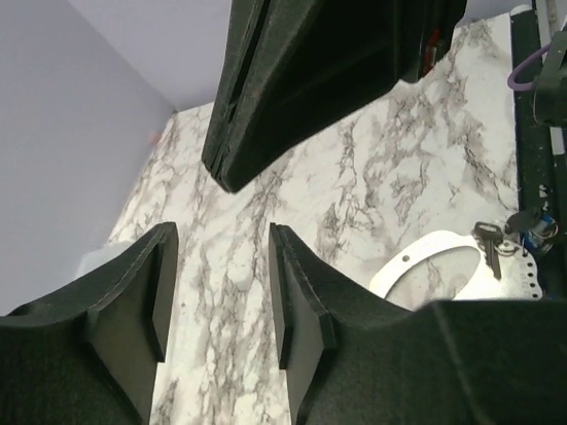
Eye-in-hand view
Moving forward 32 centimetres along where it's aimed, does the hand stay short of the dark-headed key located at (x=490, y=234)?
No.

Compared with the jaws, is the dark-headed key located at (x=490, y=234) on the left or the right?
right

